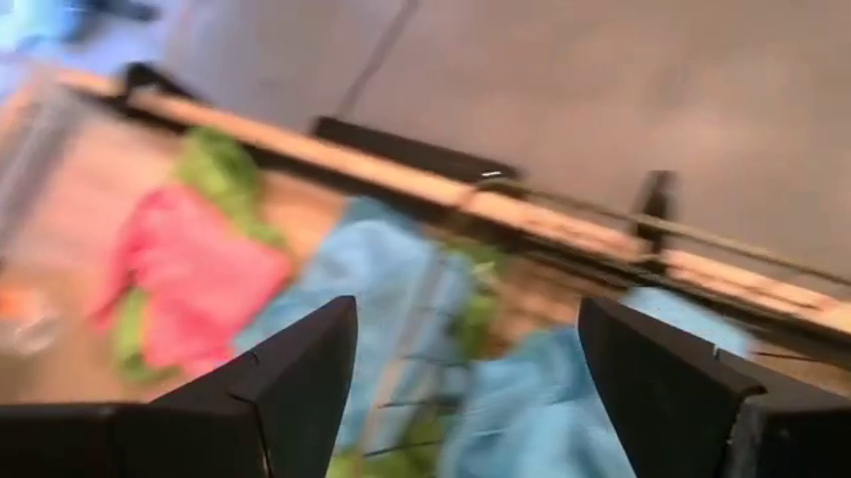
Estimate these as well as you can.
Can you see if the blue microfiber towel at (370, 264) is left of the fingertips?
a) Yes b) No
a
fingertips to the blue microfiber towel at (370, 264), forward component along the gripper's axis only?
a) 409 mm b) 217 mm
b
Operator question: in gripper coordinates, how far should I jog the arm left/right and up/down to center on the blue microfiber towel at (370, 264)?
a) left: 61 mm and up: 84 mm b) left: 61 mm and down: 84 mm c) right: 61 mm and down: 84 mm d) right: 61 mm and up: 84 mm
b
